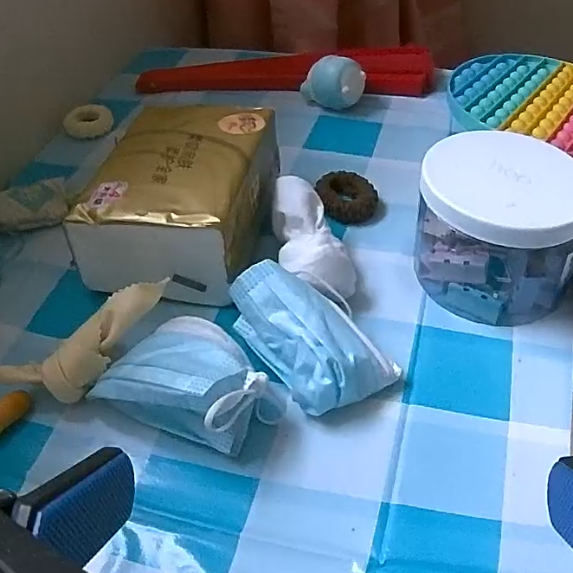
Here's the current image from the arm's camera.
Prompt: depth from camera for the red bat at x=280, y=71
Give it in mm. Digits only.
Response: 548

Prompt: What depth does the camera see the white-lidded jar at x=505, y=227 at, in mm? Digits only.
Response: 307

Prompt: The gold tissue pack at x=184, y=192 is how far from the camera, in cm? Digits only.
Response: 33.4

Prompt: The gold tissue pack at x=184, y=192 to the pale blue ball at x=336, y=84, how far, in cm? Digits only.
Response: 21.7

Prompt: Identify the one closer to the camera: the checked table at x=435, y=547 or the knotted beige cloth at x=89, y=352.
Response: checked table

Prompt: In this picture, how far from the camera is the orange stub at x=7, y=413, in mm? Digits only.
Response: 286

